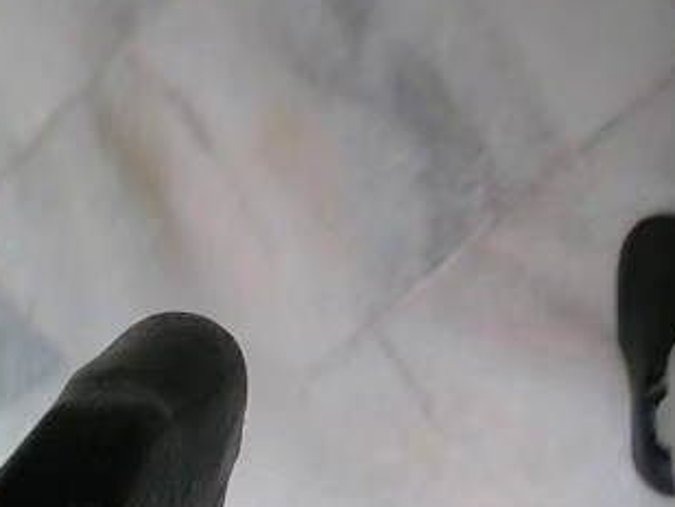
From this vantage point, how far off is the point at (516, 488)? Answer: 63.0cm or so.
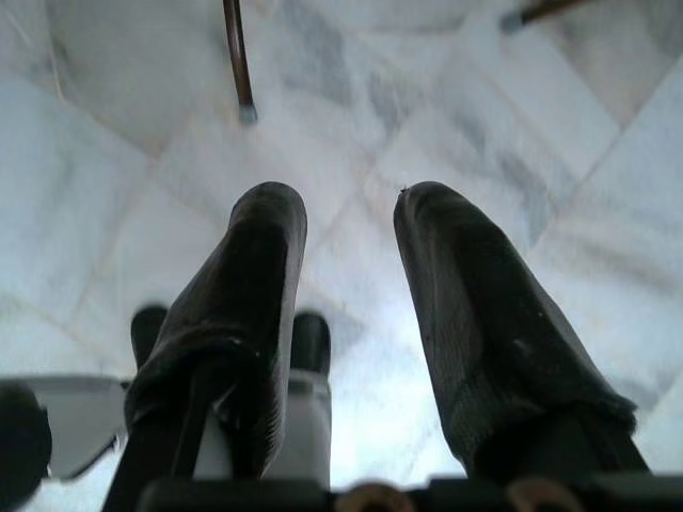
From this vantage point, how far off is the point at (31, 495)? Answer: 32.7cm or so.
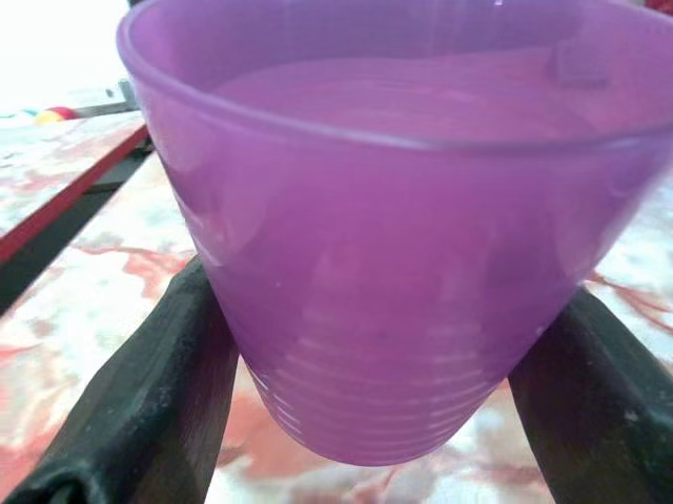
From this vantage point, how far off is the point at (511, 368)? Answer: 7.6cm or so.
